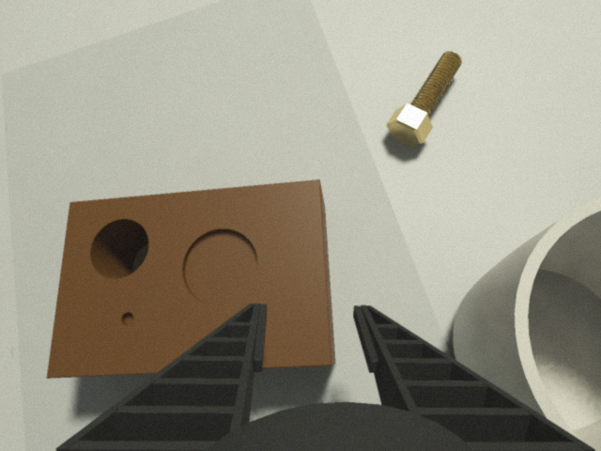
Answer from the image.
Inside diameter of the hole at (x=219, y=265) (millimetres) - 33 millimeters
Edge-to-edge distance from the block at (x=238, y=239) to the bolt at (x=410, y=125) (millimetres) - 53 millimeters
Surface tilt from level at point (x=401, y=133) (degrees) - 90°
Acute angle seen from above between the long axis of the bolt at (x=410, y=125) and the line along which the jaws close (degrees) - 57°
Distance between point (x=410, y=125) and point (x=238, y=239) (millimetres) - 101 millimeters
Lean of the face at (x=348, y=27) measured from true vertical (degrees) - 90°
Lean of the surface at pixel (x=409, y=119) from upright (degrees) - 88°
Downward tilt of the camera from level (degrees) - 72°
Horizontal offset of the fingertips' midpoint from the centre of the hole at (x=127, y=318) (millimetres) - 78 millimeters
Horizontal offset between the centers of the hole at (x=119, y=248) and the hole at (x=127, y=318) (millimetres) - 31 millimeters
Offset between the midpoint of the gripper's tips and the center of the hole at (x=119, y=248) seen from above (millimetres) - 90 millimeters
